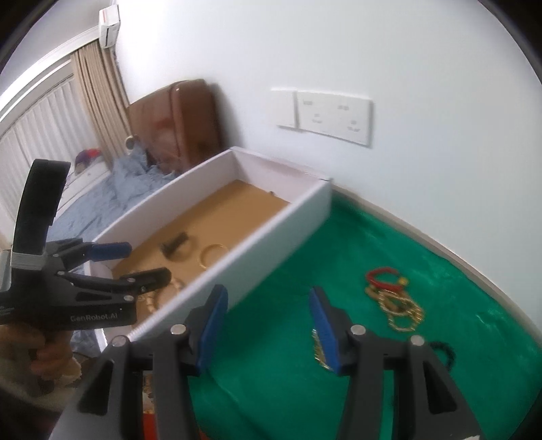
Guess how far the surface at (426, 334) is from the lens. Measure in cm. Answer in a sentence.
The surface at (426, 334) lies at roughly 23.7cm from the camera.
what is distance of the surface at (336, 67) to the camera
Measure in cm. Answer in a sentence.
In this image, the depth of the surface at (336, 67) is roughly 26.6cm.
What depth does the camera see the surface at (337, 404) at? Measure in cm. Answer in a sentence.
The depth of the surface at (337, 404) is 20.1cm.
